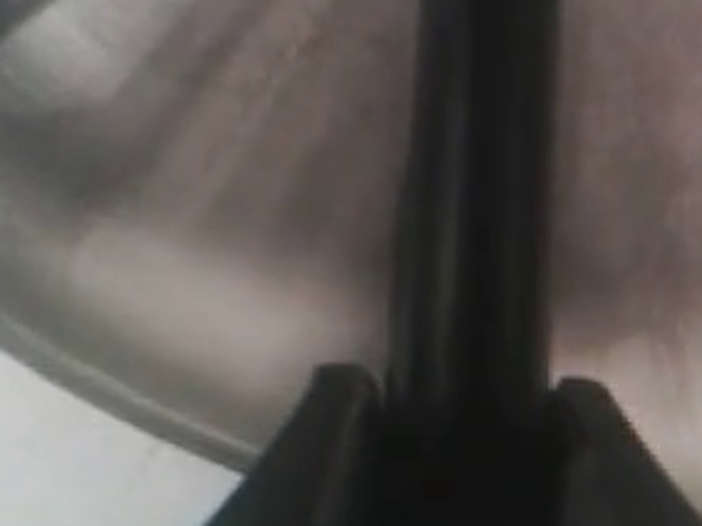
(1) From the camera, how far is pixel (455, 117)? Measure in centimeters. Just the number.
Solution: 11.1
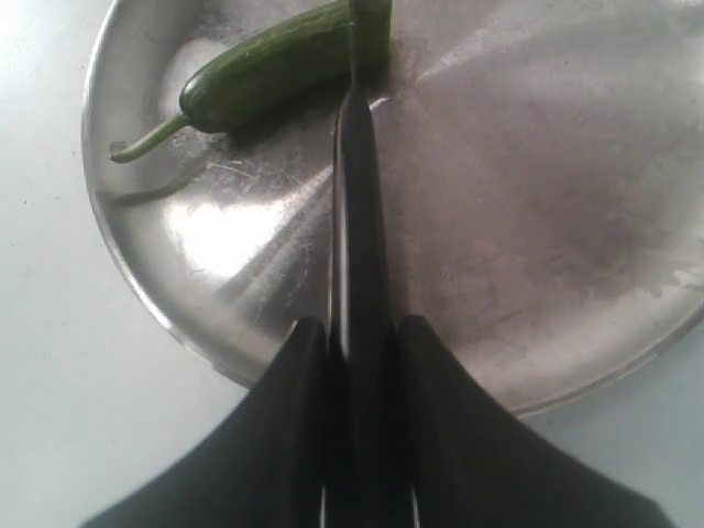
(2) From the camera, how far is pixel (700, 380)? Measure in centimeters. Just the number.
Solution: 17.6
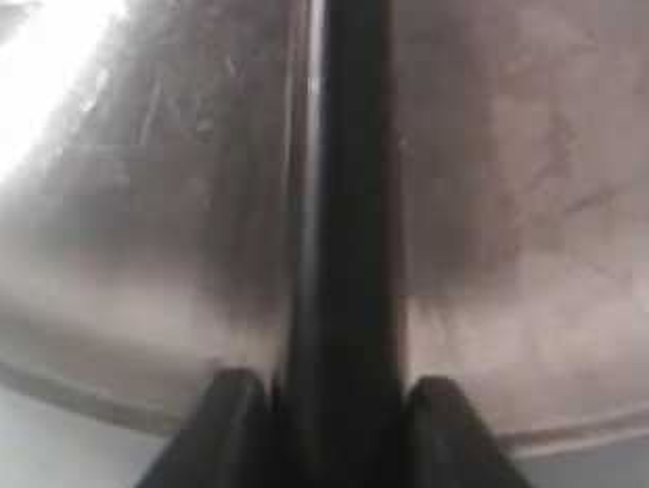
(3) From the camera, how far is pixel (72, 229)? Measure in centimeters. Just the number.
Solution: 14.8
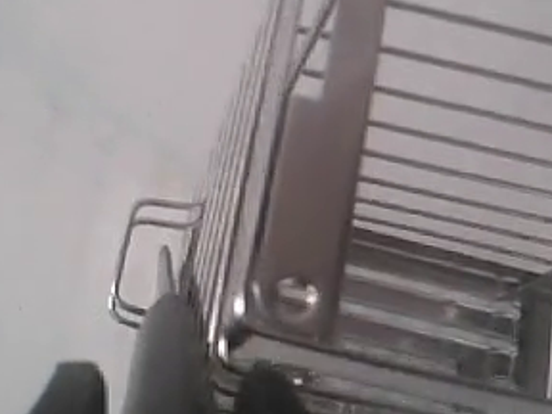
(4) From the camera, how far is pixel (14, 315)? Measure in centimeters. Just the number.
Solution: 32.2
